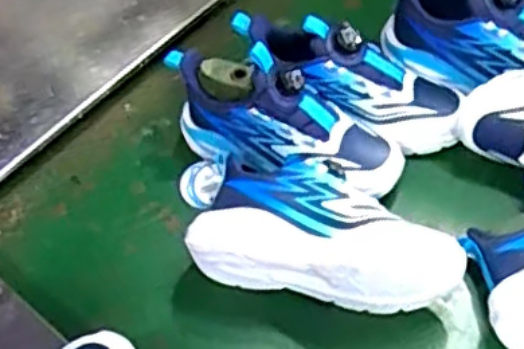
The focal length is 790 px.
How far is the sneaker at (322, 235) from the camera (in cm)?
69.7
